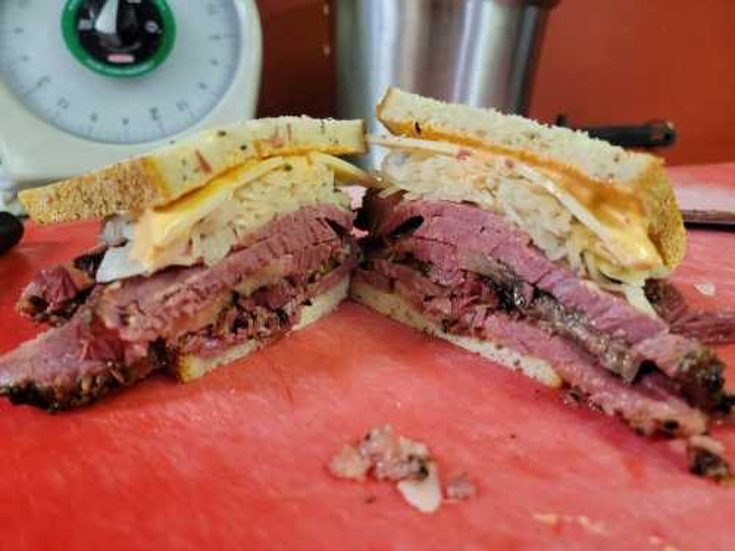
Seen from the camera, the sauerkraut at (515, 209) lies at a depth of 11.8 inches.
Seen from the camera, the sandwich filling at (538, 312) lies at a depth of 11.8 inches.
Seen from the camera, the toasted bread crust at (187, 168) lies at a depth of 11.0 inches.
